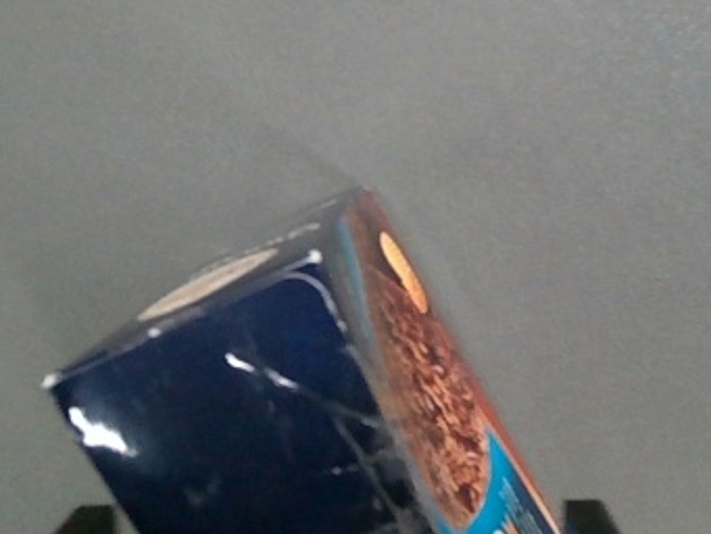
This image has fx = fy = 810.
Q: In this picture, how far from the camera is the cookie box at (338,499)? Answer in m. No need to be exact.
A: 0.13
Q: In this picture, how far from the camera is the spot at (616,372)? Answer in m. No need to be exact.
A: 0.23
Q: In this picture, how far from the camera is the spot at (99,501)? Answer in m. No need to be exact.
A: 0.25
Q: In this picture, how far from the camera is the spot at (182,447)? Answer in m. No need to be exact.
A: 0.13
Q: In this picture, how far from the camera is the spot at (338,265)? Answer in m. No need to be exact.
A: 0.14
Q: In this picture, how far from the camera is the spot at (307,247)? Answer in m. No need to be exact.
A: 0.13
Q: please estimate depth for the spot at (292,255)
Answer in m. No need to be exact.
A: 0.14
Q: Give me the range from the camera to the spot at (42,376). Answer in m. No need to be exact.
A: 0.25
